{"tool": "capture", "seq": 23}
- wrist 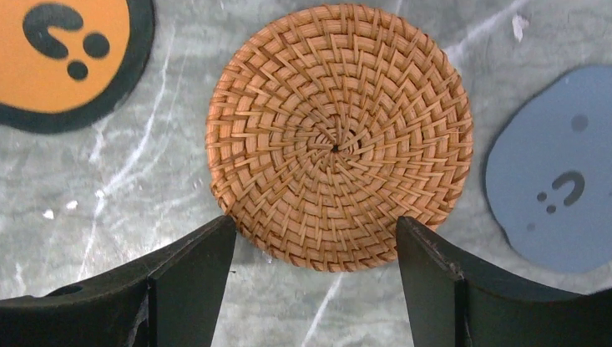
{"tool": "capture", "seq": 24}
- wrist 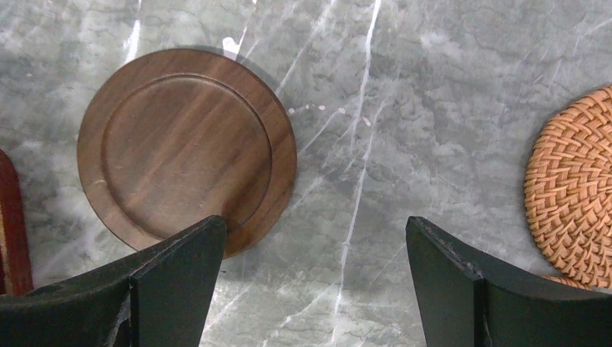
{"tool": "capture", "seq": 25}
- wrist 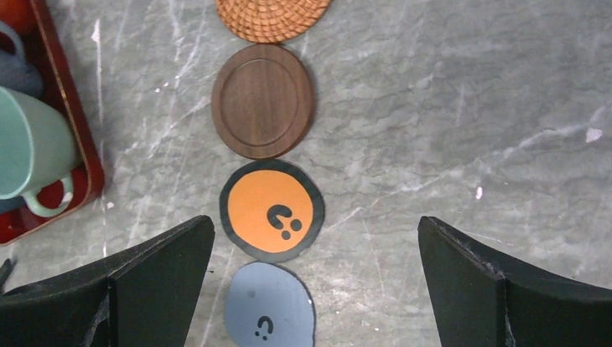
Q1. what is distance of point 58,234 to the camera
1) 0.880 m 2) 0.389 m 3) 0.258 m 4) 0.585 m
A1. 2)

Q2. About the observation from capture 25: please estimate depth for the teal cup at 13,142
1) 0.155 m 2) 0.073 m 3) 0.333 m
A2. 3)

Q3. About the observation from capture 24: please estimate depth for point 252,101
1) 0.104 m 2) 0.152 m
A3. 2)

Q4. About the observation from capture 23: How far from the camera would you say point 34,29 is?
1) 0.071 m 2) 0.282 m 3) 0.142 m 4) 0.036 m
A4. 3)

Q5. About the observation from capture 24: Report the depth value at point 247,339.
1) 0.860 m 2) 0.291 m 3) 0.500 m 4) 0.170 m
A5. 4)

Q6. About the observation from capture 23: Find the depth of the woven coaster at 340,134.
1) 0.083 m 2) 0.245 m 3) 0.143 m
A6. 3)

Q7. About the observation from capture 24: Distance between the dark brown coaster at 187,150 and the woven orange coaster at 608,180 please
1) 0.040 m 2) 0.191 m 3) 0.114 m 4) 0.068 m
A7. 2)

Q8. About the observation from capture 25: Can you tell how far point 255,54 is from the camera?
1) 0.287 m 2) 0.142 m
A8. 1)

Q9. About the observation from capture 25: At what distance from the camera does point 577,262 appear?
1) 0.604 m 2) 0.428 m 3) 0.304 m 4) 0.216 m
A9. 4)

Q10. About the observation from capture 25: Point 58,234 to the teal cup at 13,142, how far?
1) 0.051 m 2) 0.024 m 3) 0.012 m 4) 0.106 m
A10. 4)

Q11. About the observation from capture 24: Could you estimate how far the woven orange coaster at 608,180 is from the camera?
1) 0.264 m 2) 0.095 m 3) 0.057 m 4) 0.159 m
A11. 4)

